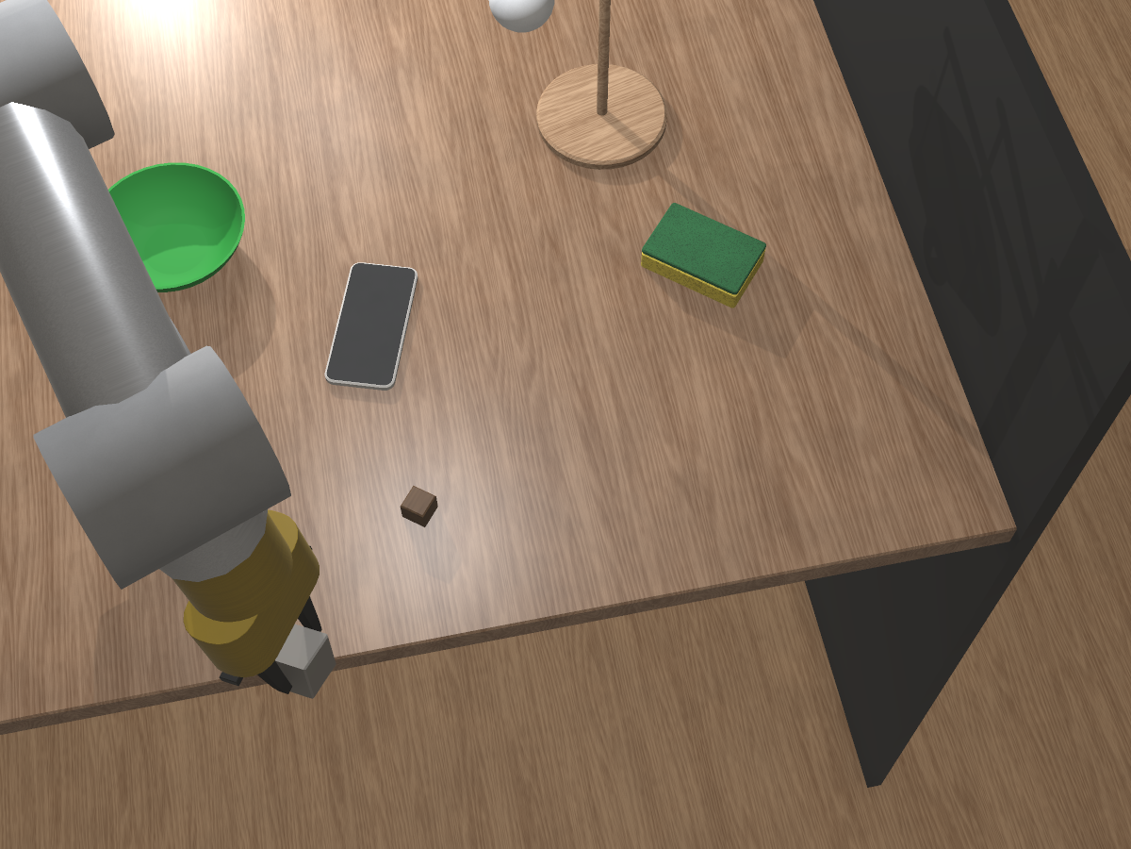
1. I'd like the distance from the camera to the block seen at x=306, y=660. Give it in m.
1.08 m.
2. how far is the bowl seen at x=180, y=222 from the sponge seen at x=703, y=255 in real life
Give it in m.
0.55 m.
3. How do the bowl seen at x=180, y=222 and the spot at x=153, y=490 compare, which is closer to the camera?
The spot at x=153, y=490.
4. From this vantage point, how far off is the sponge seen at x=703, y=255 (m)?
1.52 m.
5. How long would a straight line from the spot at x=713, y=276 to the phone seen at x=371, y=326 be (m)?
0.35 m.
